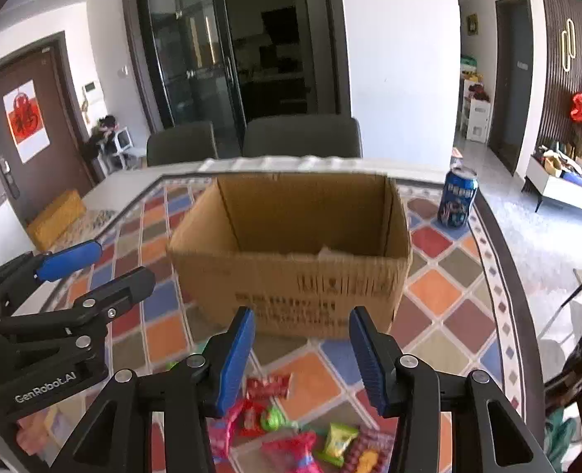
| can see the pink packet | Y. |
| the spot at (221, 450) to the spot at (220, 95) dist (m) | 1.86 |
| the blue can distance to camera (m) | 0.37 |
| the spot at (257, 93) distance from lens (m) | 3.09 |
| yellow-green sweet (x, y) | (340, 440) |
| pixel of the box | (294, 257) |
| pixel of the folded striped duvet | Folded striped duvet not found. |
